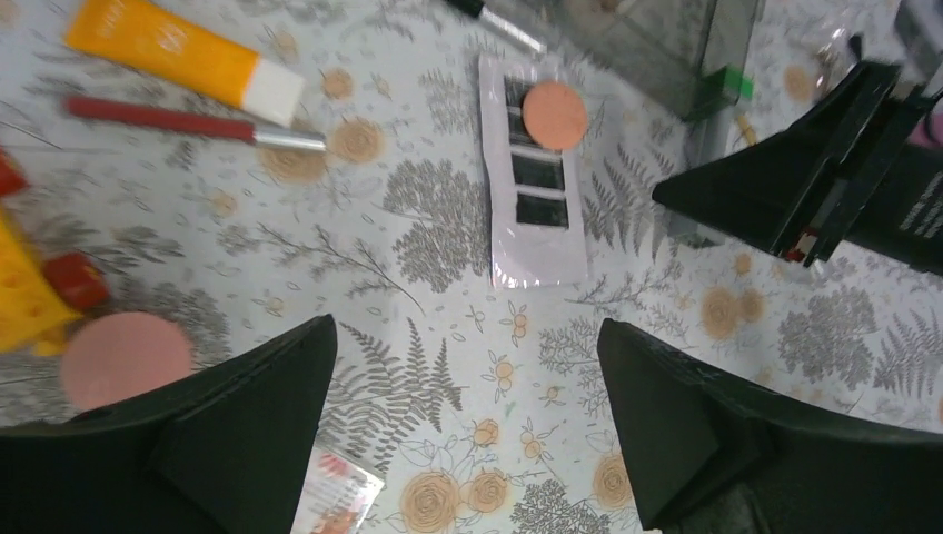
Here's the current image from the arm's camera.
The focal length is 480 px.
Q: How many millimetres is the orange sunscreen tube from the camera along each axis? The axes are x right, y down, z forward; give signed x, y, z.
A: (-187, -129, 252)
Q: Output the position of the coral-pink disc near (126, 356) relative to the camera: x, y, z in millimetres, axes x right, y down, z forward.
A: (-176, 43, 239)
